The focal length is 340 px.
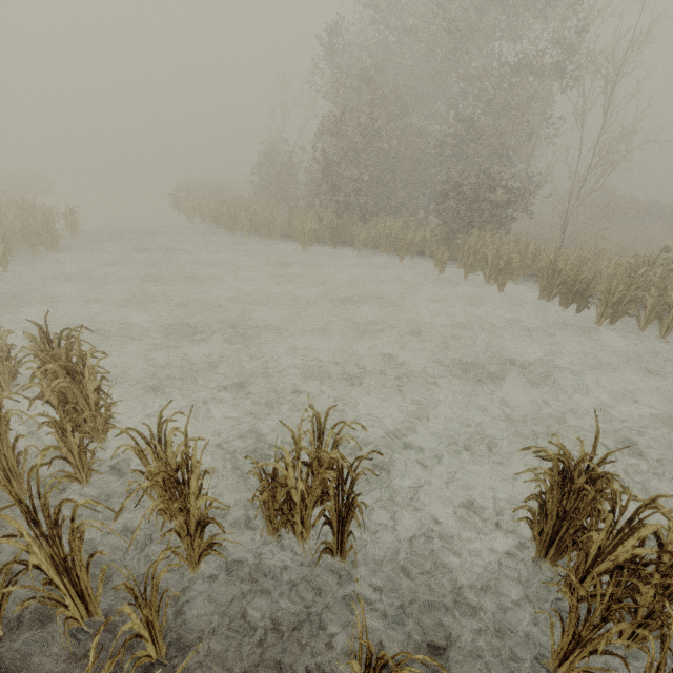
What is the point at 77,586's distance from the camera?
3.06m

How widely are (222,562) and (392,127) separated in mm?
21399

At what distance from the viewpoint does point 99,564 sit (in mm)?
3803

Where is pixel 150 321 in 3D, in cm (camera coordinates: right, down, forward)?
(-530, -44, 960)

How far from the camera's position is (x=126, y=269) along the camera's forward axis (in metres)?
13.6

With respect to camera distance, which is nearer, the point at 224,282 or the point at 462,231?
the point at 224,282

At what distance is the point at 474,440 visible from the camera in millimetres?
5922

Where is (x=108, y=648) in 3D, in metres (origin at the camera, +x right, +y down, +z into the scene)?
(-2.12, 2.91, 3.14)

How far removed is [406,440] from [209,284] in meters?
9.78

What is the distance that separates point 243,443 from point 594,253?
51.2ft

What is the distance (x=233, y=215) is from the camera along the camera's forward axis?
20.1m

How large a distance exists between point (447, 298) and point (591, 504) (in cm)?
979

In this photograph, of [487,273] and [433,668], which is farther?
[487,273]

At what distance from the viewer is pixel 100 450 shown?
5.28 meters

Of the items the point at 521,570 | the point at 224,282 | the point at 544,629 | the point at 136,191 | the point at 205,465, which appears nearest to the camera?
the point at 544,629

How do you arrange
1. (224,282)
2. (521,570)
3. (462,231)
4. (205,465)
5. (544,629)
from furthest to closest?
(462,231) > (224,282) > (205,465) > (521,570) > (544,629)

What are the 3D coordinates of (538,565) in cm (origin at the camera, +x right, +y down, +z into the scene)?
(244, 276, 406)

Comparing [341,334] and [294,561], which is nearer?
[294,561]

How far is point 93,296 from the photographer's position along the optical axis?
11.0 m

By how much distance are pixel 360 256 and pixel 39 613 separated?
1625 cm

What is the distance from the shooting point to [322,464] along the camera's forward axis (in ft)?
11.4

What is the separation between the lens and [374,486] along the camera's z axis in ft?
16.3
